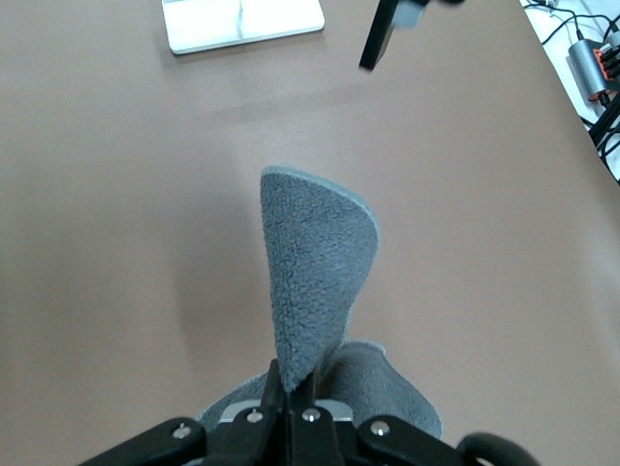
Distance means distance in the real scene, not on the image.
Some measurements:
Q1. I'd like to know the distance between point (527, 304) and point (537, 245).
A1. 8.3 cm

Q2. How far is point (74, 321) from me, looking through this camera?
A2. 49.3 cm

Q3. what depth is point (135, 129) at
A3. 57.3 cm

Q4. How far is point (60, 264) away from point (291, 197)?
A4. 45.6 cm

Q5. I need the actual distance from point (481, 328) to point (135, 129), not the on-screen one.
A5. 52.5 cm

Q6. Give me the range from the camera to point (60, 264).
A6. 51.3 cm

Q7. Depth-wise, point (481, 328) or point (291, 197): which comes first?
A7. point (291, 197)

